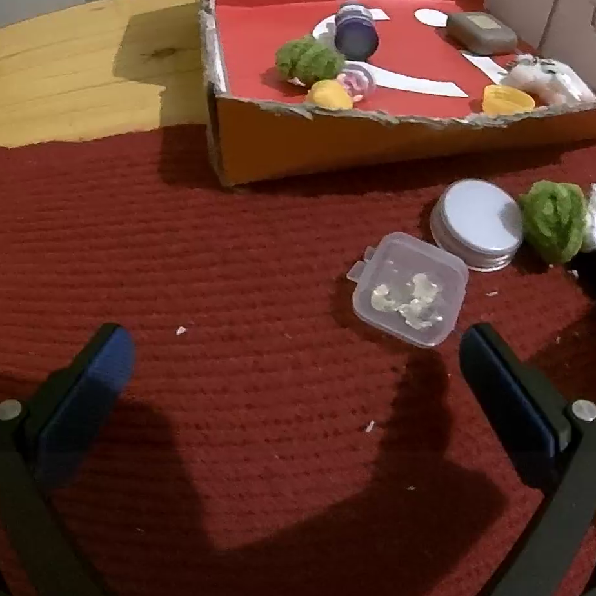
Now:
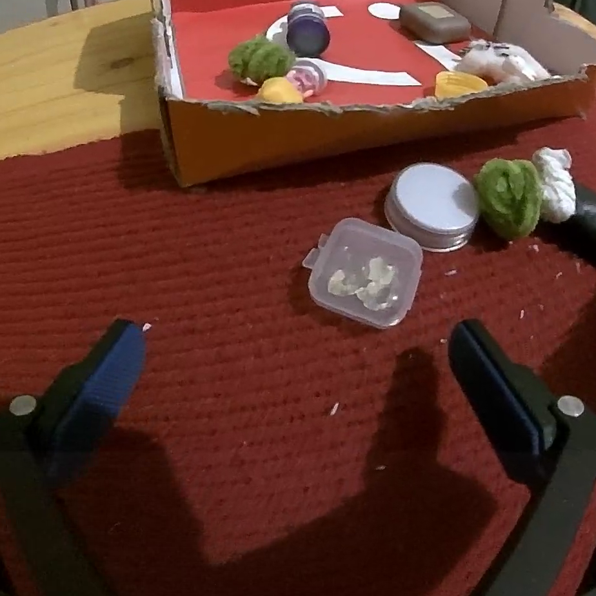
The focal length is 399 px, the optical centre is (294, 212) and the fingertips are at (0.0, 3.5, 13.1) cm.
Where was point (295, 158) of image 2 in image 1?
[343, 164]
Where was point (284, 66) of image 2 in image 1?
[332, 68]
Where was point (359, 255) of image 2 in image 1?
[404, 270]
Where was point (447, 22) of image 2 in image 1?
[495, 34]
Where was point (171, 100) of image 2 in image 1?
[221, 97]
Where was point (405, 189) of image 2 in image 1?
[452, 205]
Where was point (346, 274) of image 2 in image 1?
[390, 289]
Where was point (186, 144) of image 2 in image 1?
[233, 143]
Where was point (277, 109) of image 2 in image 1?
[331, 115]
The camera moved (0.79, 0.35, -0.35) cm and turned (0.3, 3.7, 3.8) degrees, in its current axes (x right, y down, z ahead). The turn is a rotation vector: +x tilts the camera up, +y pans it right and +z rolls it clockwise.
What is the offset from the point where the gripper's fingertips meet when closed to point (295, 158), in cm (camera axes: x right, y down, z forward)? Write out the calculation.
In image 1: (343, 164)
Lens distortion: small
Corrected for the turn = (343, 164) rotated by (-0.3, -3.7, -3.8) degrees = (314, 164)
Disparity in x = 314 - 295 = 19 px
Pixels from centre = 314 - 294 = 20 px
Depth = (focal length * move right - pixels from centre * move ahead) / disparity = (399 * 0.79 - 20 * (-0.35)) / 19 = (315.21 - (-7)) / 19 = 322.21 / 19 = 17.0 cm
Right of the camera = (x - centre x) * depth / focal length = (295 - 294) * 17.0 / 399 = 0.0 cm
Down from the camera = (y - centre y) * depth / focal length = (158 - 212) * 17.0 / 399 = -2.3 cm
Offset = (right, down, depth) - fingertips = (0.0, -2.3, 17.0) - (0.0, 3.5, 13.1) = (0.0, -5.8, 3.9) cm
Between the fingers? no
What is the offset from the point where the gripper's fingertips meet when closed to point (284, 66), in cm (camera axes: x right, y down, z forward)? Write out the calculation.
In image 1: (332, 68)
Lens distortion: too large to triangulate
Depth by eye ≈ 19.6 cm
Right of the camera ≈ -0.5 cm
Down from the camera ≈ -7.6 cm
Offset = (right, down, depth) - fingertips = (-0.5, -7.6, 19.6) - (0.0, 3.5, 13.1) = (-0.5, -11.1, 6.5) cm
Between the fingers? no
